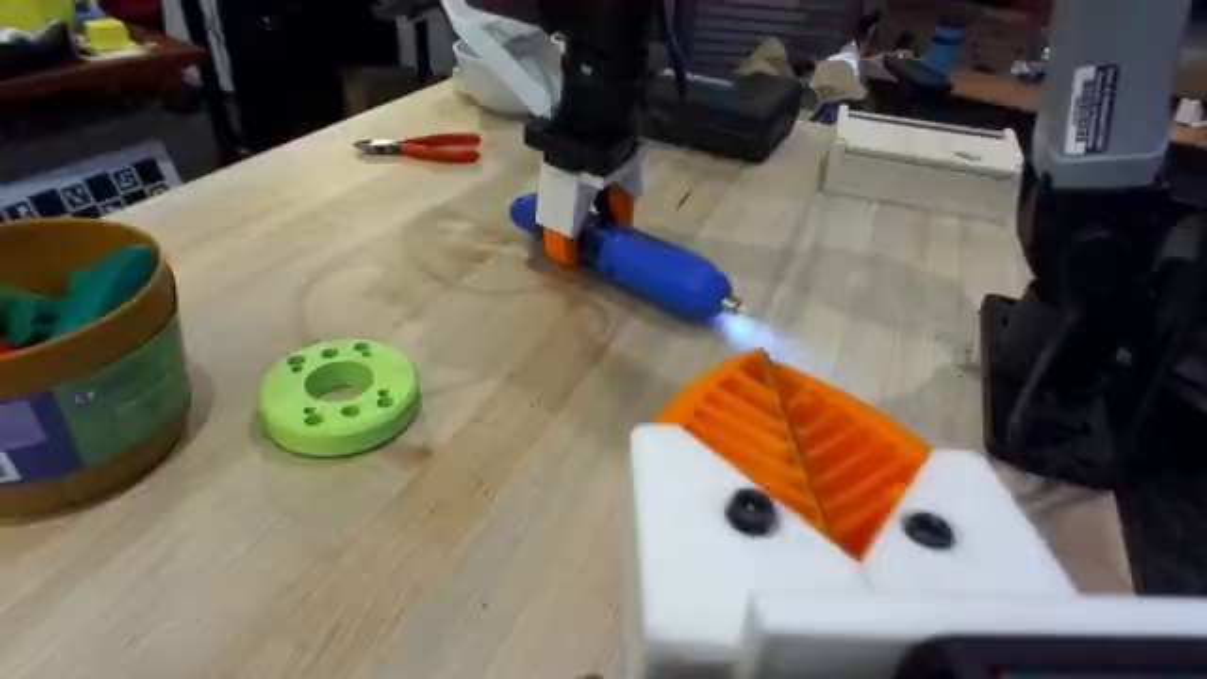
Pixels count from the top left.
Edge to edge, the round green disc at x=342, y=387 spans 8.5 cm.
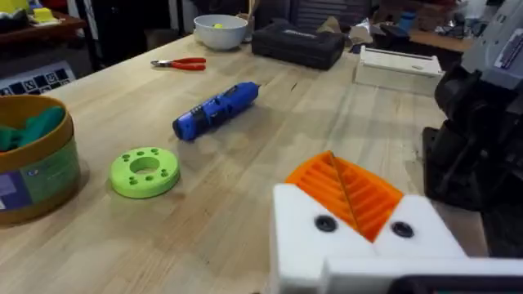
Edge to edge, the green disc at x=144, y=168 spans 8.5 cm.
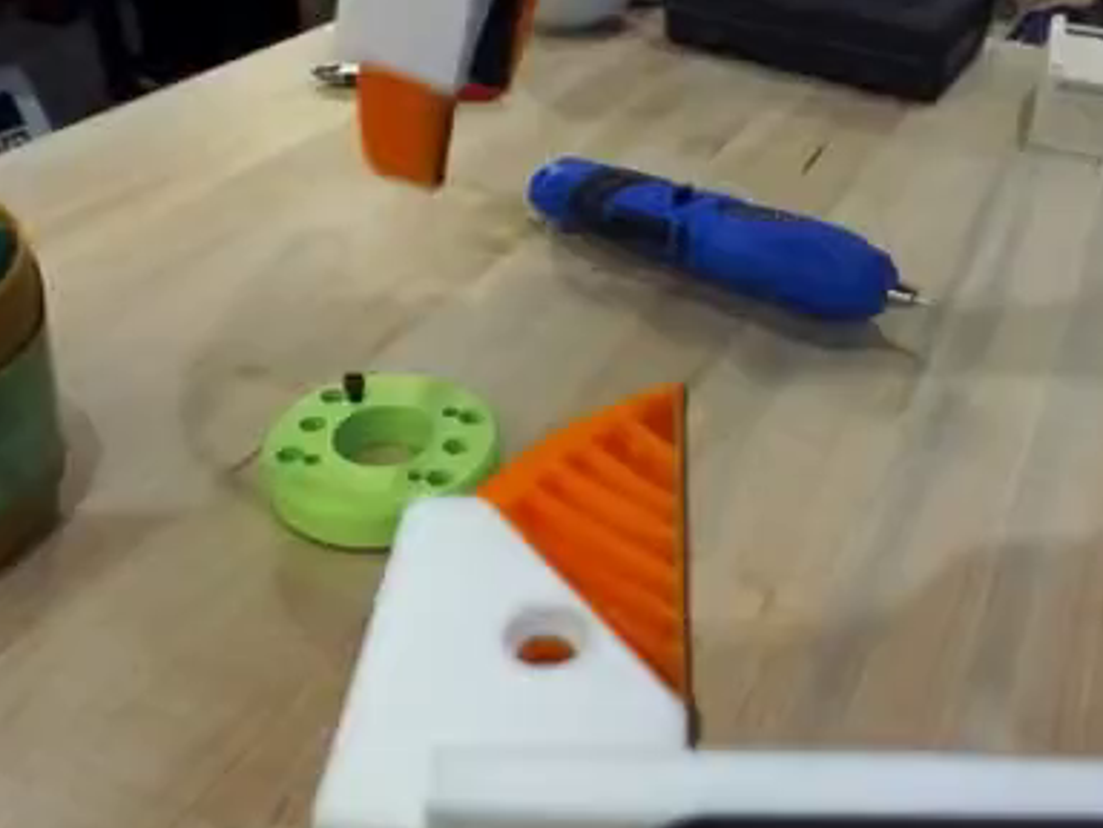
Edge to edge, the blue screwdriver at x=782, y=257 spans 4.2 cm.
